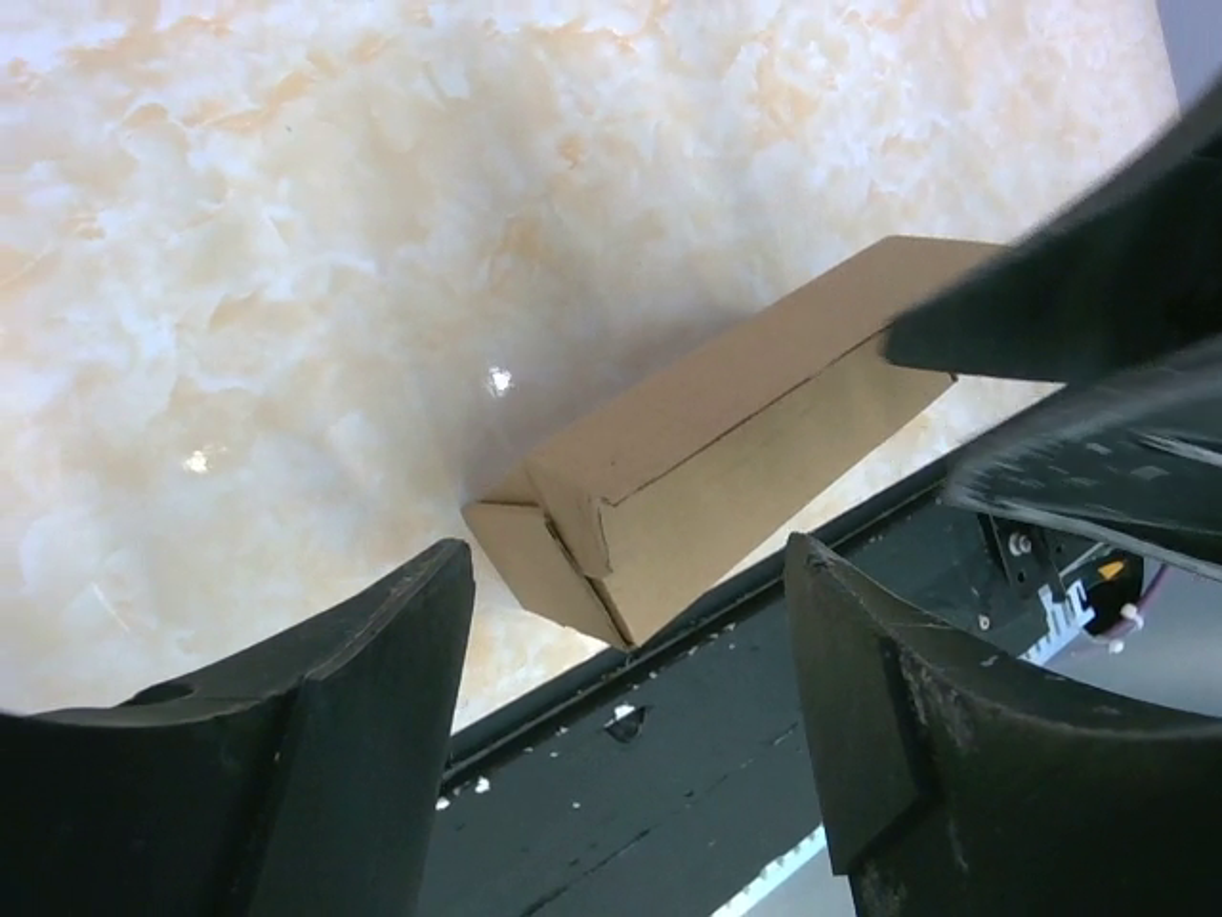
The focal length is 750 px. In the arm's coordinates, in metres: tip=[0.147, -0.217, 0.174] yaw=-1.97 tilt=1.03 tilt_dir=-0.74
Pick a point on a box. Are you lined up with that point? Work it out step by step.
Box: pixel (621, 520)
Going straight down, the gripper lands at: (432, 537)
Offset right in the image: about 0.023 m
Offset up in the image: about 0.007 m
Image right, in the arm's axes = (cos(yaw), sin(yaw)) = (cos(-1.97), sin(-1.97)) = (-0.389, -0.921)
Image up, in the arm's axes = (-sin(yaw), cos(yaw)) = (0.921, -0.389)
Move = offset right * image right + offset up * image up = 0.023 * (-0.389, -0.921) + 0.007 * (0.921, -0.389) = (-0.002, -0.024) m
Goal = tip + move = (0.147, -0.217) + (-0.002, -0.024) = (0.145, -0.241) m
Distance to move = sqrt((-0.002)^2 + (-0.024)^2) = 0.024 m
Lined up (within 0.02 m)? 0.024 >= 0.02, so no
